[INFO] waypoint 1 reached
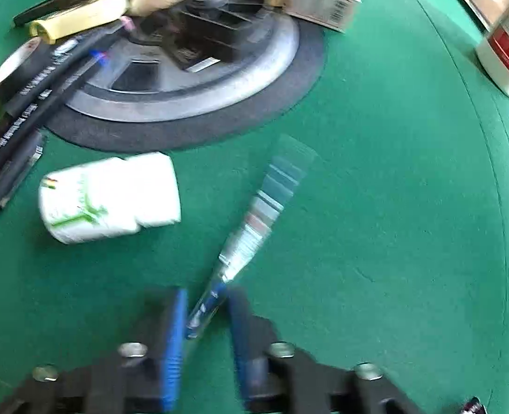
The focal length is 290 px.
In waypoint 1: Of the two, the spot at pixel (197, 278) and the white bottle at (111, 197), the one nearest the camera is the white bottle at (111, 197).
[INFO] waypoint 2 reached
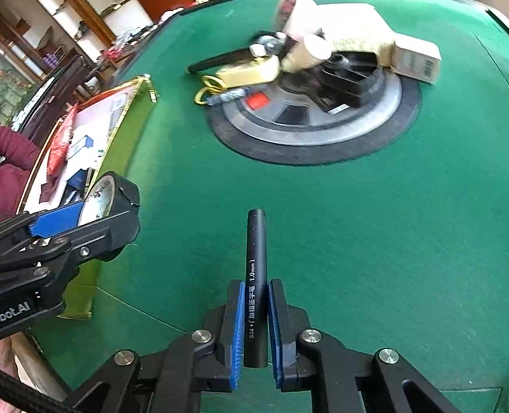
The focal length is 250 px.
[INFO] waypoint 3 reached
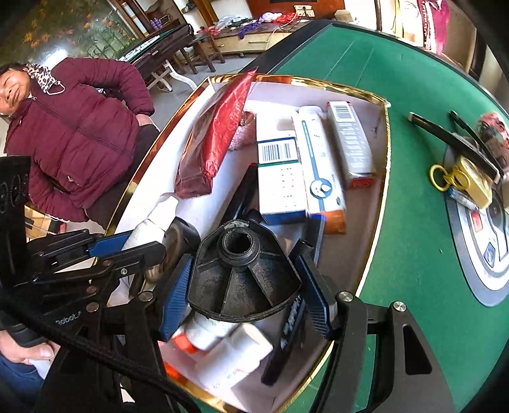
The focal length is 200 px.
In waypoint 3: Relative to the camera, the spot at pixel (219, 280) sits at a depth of 0.106 metres.
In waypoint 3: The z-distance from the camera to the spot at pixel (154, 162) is 0.203 metres.
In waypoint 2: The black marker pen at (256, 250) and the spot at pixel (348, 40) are 0.219 metres apart.
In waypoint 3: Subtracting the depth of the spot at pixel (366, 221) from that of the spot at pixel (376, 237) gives -0.027 metres.
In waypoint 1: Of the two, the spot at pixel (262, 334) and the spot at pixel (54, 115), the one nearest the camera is the spot at pixel (262, 334).
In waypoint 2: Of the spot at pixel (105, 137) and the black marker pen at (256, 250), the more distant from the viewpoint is the spot at pixel (105, 137).
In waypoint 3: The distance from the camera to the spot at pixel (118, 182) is 0.508 metres.
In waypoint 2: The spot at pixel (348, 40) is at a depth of 0.196 metres.
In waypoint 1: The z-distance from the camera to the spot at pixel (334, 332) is 0.127 metres.
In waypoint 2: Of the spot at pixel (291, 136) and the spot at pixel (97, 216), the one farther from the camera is the spot at pixel (291, 136).
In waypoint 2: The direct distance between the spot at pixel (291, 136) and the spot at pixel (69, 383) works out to 0.358 metres.
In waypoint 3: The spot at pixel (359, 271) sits 0.107 metres from the camera.
